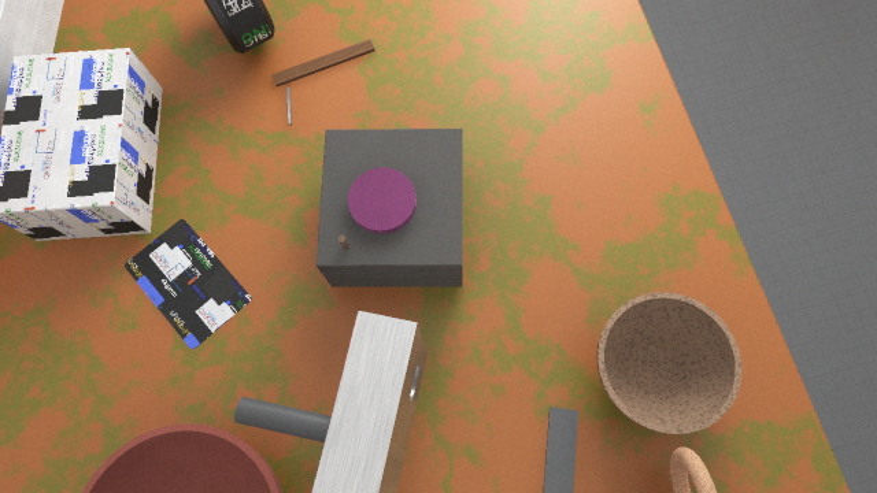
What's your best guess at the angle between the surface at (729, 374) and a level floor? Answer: ~78°
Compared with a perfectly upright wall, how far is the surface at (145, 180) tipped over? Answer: ~0°
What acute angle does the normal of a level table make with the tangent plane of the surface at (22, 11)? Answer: ~0°
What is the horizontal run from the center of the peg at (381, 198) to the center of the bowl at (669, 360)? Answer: ~21 cm
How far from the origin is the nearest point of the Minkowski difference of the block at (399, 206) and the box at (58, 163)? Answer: ~14 cm
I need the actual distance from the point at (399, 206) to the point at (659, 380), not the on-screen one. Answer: ~21 cm
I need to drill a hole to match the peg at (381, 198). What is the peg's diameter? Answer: ~4 cm
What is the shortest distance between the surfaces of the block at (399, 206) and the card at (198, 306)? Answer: ~6 cm
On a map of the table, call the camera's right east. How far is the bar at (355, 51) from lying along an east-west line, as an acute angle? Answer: ~22°
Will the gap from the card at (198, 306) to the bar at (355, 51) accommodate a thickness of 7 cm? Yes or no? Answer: Yes
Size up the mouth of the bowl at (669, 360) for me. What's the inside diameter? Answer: ~8 cm
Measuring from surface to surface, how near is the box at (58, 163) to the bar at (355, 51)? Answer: ~9 cm
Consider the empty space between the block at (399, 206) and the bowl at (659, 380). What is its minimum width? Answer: ~10 cm
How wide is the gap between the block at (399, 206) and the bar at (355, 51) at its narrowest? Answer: ~8 cm
